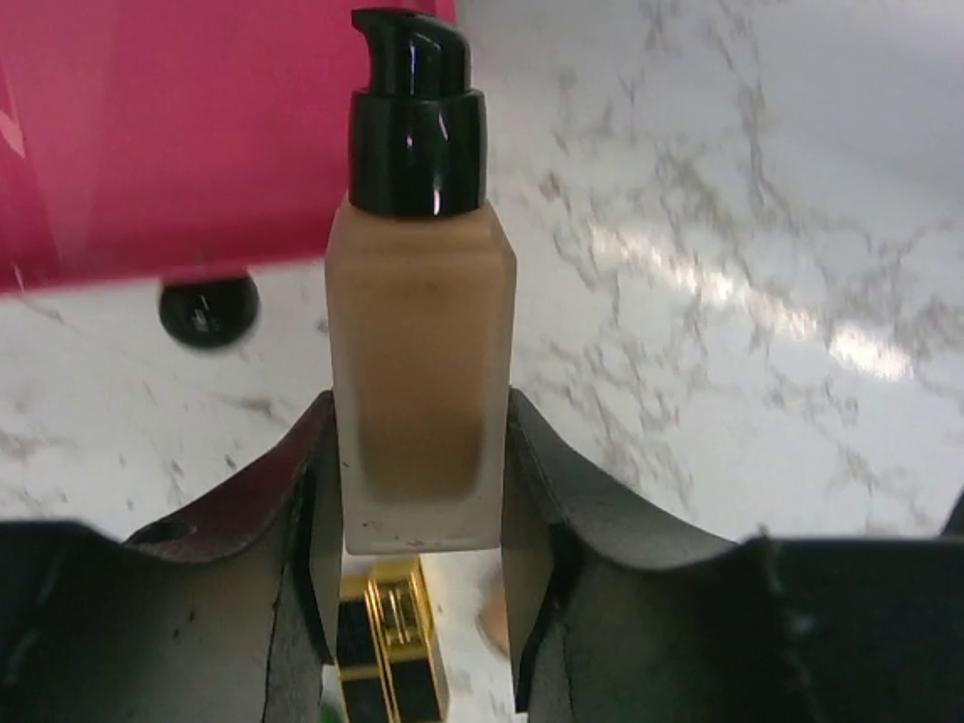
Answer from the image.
longest side of the black knob near (211, 315) ... 29 millimeters
further back: the black knob near (211, 315) or the beige bottle ... The black knob
grip width for the black knob near (211, 315) ... 21 millimeters
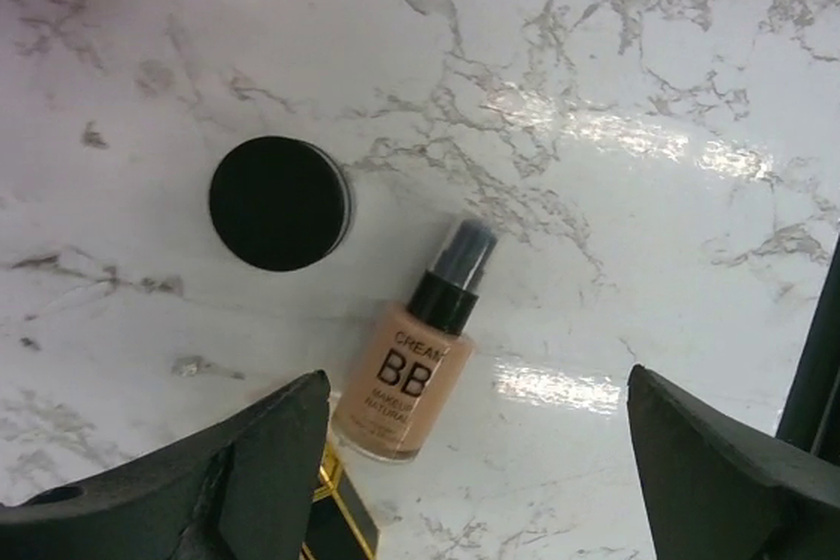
longest side of the beige bottle ... 96 millimeters
grip width for the beige bottle ... 36 millimeters
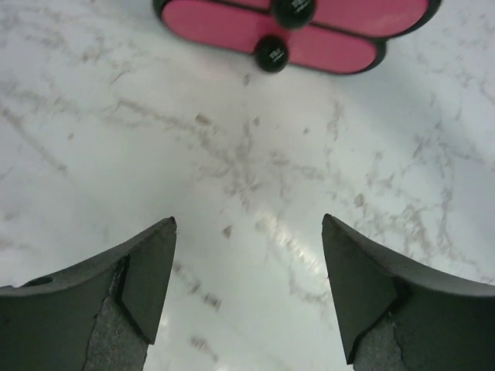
grip width for the round black knob near (271, 50) ... 28 millimeters
